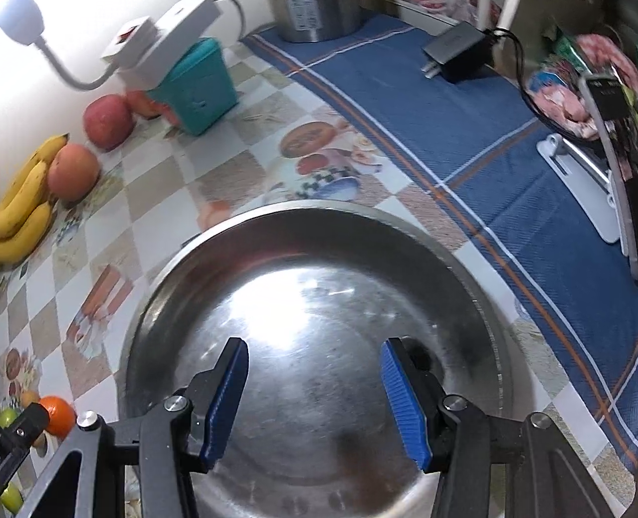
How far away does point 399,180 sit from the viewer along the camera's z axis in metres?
0.224

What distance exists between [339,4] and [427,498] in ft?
1.654

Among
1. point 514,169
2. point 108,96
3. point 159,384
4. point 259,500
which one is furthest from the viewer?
point 108,96

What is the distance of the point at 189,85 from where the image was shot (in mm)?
240

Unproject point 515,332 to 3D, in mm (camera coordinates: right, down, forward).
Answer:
(126, 46, 163)

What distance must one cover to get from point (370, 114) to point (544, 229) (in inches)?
7.09

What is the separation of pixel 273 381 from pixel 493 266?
0.164 m

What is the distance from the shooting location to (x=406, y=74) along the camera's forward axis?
0.282 m

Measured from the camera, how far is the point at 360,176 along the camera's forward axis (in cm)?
23.1

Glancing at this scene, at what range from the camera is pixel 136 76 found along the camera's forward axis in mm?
195

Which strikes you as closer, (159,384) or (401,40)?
(159,384)

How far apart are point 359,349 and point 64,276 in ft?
1.021

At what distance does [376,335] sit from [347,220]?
72 mm

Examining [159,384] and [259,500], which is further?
[159,384]

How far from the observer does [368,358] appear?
0.177 meters

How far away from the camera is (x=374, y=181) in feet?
0.744

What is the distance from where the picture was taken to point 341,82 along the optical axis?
0.949ft

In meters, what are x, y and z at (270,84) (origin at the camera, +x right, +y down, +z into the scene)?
(-0.054, -0.200, 0.309)

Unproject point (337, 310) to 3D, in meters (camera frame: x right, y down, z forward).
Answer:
(0.012, 0.032, 0.193)

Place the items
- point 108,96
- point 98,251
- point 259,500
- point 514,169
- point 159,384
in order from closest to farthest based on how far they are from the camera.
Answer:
1. point 259,500
2. point 159,384
3. point 514,169
4. point 98,251
5. point 108,96

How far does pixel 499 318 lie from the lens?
0.554 feet

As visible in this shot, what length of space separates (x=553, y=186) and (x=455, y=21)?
31.3cm

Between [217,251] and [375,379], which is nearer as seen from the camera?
[375,379]
